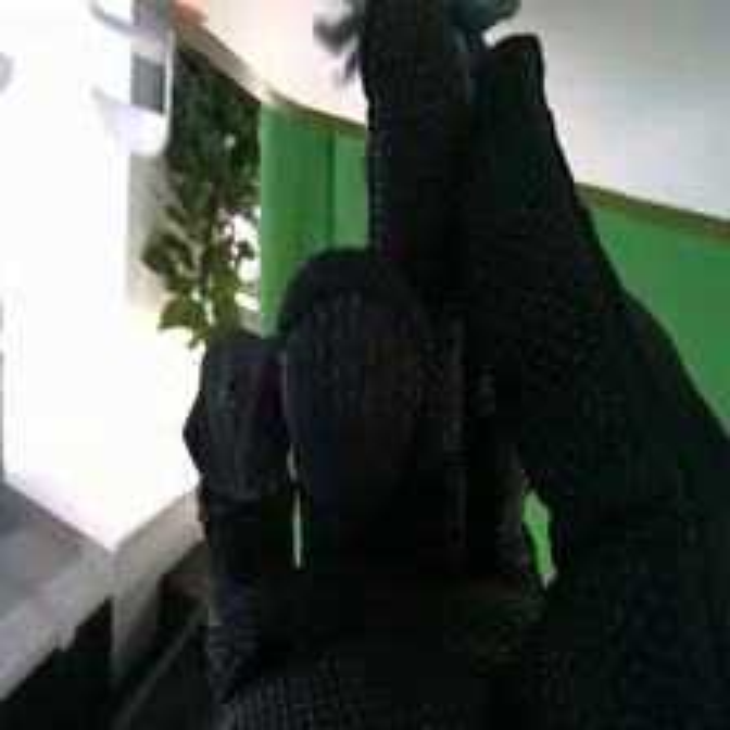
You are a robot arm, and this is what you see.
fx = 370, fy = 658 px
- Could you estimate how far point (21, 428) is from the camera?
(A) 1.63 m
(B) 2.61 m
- B
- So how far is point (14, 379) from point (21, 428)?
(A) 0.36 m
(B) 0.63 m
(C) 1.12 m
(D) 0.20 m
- D
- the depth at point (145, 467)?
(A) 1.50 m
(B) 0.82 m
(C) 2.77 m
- C
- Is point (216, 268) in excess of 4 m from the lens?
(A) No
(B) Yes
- A
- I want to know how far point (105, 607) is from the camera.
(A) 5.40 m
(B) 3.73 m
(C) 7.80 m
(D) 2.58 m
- D
